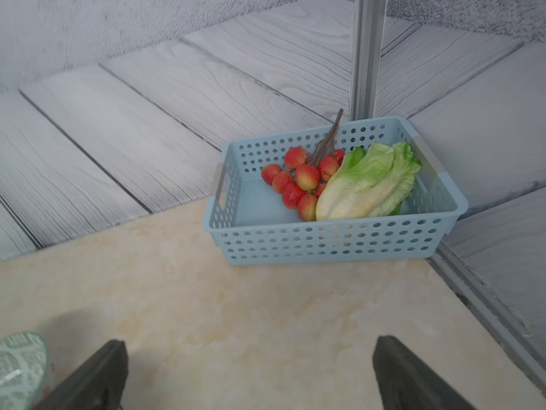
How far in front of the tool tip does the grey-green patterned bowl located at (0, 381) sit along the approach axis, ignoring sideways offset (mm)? 108 millimetres
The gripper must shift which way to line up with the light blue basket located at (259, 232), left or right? right
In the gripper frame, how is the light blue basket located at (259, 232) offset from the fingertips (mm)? 13 millimetres to the right, 88 millimetres down and 189 millimetres forward
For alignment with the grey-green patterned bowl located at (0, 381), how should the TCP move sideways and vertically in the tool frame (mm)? 291 millimetres to the left and 228 millimetres down
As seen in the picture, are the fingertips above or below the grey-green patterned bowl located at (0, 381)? above
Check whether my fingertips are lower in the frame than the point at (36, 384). no
